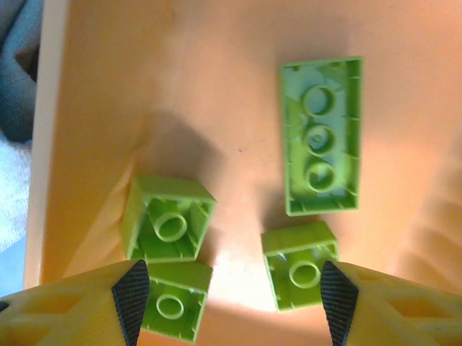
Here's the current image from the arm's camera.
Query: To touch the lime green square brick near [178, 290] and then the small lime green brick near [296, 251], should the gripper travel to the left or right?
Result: right
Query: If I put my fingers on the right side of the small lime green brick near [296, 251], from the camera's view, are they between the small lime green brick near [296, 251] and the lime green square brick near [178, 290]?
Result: no
